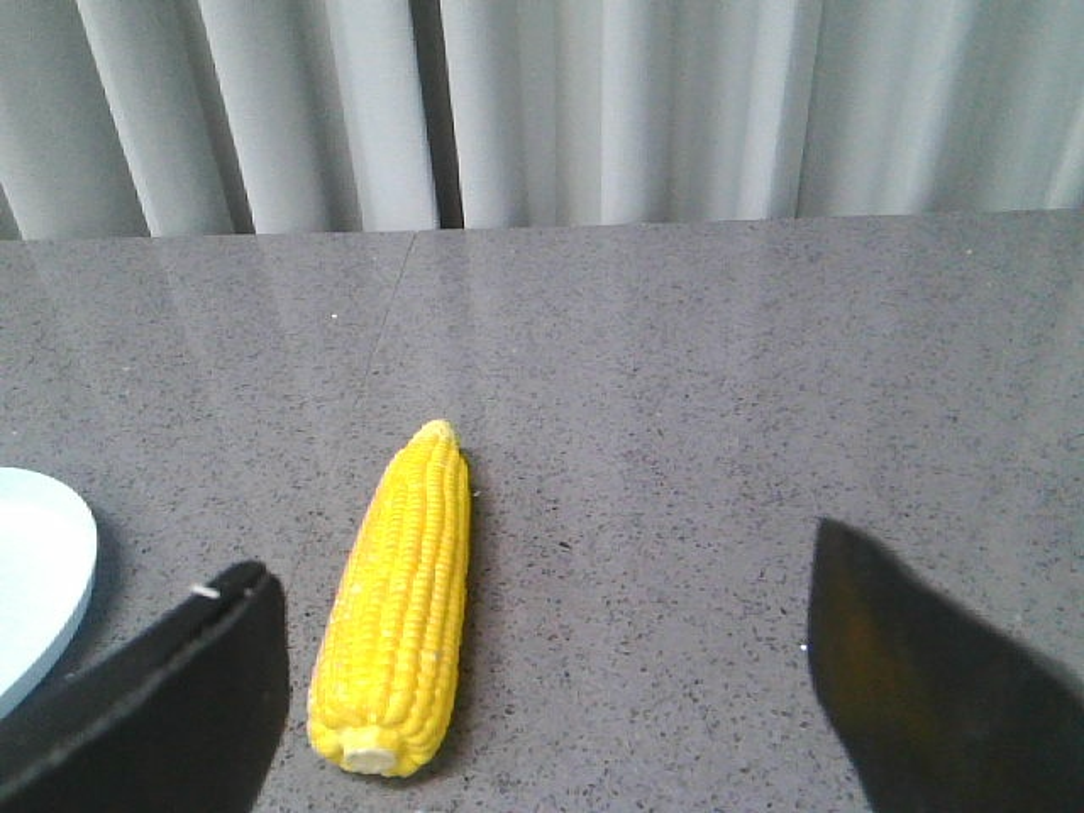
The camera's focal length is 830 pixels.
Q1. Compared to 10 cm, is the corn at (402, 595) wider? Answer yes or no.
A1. no

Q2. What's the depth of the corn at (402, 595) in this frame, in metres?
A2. 0.309 m from the camera.

